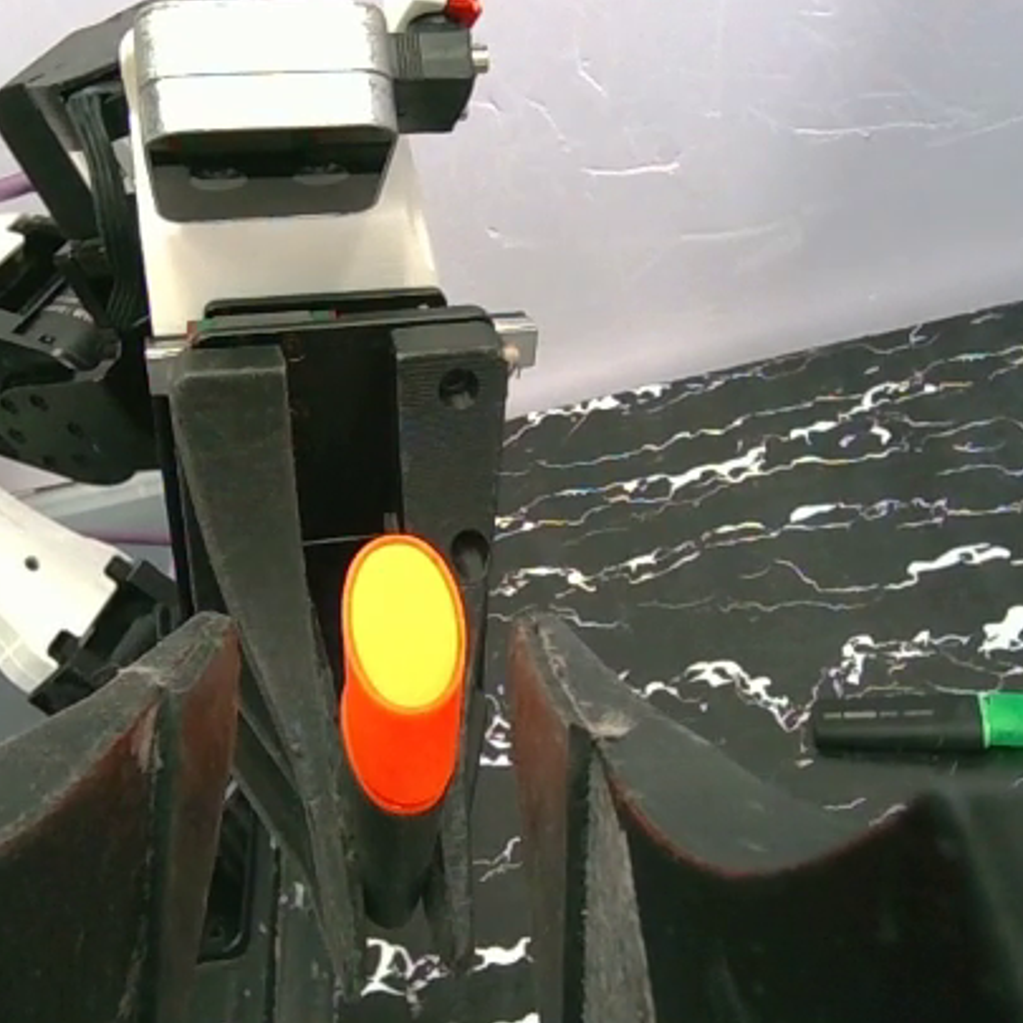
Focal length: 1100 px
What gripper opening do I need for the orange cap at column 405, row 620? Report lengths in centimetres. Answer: Best guess: 1.5 centimetres.
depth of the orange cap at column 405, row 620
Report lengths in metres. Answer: It's about 0.139 metres away.
